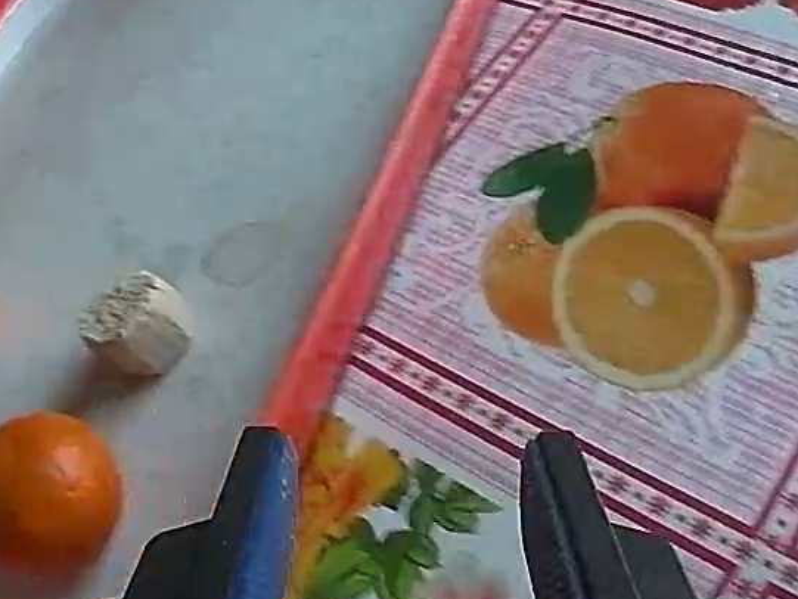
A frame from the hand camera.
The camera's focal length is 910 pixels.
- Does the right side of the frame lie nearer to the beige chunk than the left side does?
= no
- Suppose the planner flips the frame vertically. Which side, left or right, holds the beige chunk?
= left
